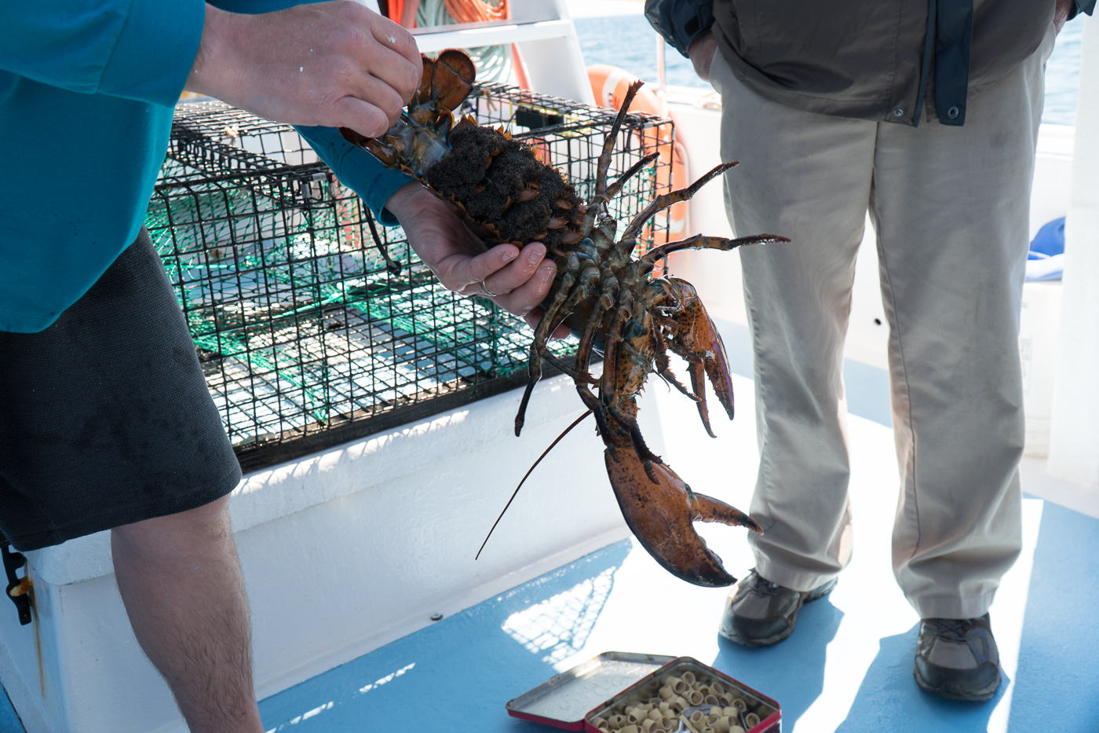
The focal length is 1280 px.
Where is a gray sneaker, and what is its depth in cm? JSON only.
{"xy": [764, 610], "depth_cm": 162.7}
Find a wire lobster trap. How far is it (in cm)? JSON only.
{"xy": [334, 279], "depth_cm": 181.1}
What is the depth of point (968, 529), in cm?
152.1
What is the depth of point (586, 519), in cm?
187.4
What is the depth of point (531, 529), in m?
1.816
